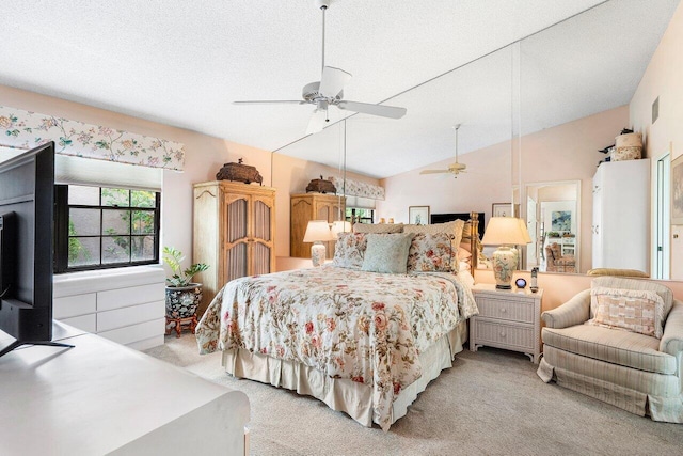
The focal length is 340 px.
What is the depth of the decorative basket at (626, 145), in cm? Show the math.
Endpoints: (612, 149), (642, 149)
Physical size ≈ 25.1 cm
Size in the image = 642 - 612 = 30 px
Depth = focal length × physical size / size in the image = 340 × 25.1 / 30 = 284.5 cm
